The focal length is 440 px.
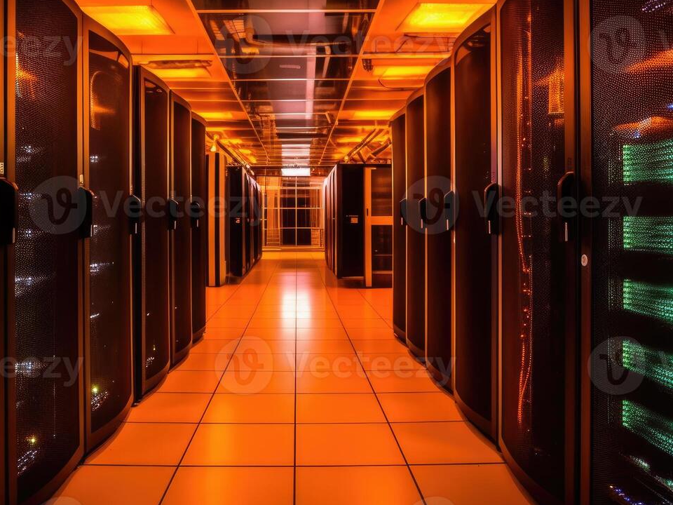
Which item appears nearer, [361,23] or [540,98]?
[540,98]

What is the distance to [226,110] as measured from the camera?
7472 mm

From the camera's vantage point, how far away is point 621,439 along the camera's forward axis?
142cm

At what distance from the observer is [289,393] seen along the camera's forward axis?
9.45ft

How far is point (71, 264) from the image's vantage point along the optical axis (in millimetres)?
1800

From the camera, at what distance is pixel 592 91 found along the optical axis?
55.3 inches

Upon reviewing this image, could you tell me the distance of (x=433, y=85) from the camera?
288 centimetres

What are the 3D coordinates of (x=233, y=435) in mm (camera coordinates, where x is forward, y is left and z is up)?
(2276, 542, -945)

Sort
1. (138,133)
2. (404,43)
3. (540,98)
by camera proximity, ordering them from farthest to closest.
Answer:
(404,43) → (138,133) → (540,98)

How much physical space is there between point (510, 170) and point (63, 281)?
1973 millimetres

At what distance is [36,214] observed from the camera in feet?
5.15

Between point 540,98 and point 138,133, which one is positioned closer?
point 540,98

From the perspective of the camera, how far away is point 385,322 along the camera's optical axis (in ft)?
16.5

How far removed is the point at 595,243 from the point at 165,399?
2.48 meters

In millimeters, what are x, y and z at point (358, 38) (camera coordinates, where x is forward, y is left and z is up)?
(4561, -220, 2278)

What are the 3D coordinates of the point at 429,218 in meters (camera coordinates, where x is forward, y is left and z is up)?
(3.11, -0.63, 0.24)

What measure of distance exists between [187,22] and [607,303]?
4177 mm

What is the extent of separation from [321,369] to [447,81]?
2184 millimetres

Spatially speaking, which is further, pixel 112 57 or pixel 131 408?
pixel 131 408

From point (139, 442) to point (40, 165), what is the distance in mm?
1436

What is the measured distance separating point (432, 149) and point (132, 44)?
364cm

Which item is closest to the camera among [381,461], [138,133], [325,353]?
[381,461]

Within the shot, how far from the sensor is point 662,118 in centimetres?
122
